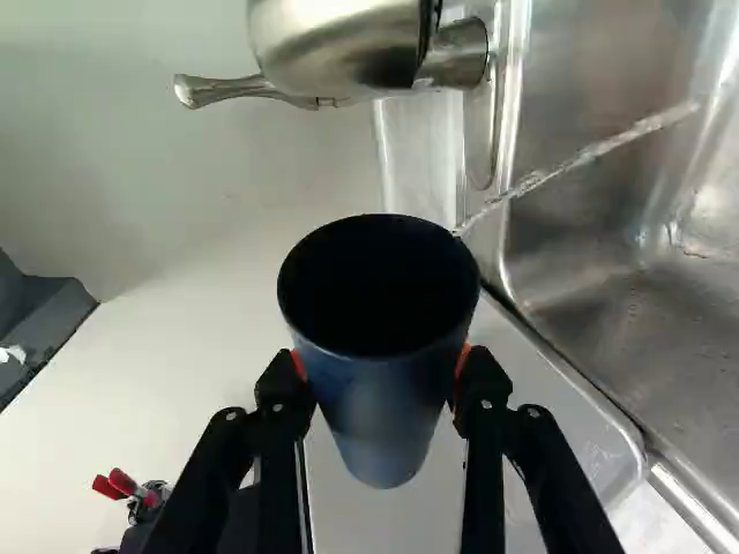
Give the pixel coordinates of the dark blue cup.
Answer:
[386, 398]

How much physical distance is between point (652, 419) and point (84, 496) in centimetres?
93.6

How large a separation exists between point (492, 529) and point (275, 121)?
40.7cm

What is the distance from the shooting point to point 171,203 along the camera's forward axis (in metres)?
0.345

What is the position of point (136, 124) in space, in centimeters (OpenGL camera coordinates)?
(-26.8, 18.1, -29.7)

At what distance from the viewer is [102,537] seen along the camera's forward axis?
584mm

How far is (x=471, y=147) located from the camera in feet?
1.056

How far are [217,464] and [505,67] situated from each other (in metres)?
0.346

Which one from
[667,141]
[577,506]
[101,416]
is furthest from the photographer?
[101,416]

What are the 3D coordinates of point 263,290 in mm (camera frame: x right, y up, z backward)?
(-186, -4, -441)

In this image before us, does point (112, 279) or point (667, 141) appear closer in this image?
point (667, 141)

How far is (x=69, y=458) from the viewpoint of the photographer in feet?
1.615

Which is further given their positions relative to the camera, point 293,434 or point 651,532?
point 651,532

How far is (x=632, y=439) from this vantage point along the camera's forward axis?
0.661 ft

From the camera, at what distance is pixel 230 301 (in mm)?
435

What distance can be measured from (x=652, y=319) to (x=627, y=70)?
0.821ft

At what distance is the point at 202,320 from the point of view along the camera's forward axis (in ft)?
1.433

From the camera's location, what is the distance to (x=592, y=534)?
0.077 metres
